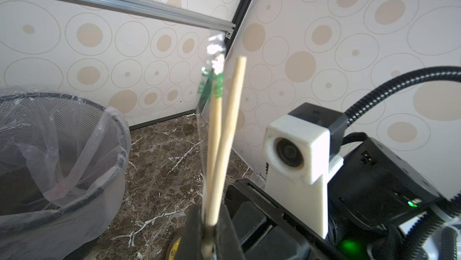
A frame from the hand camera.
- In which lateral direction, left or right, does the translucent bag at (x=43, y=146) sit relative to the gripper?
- left
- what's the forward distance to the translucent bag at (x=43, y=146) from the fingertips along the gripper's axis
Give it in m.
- 0.229 m
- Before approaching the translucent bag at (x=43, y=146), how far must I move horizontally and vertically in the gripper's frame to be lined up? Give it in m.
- 0.330 m left, 0.128 m down
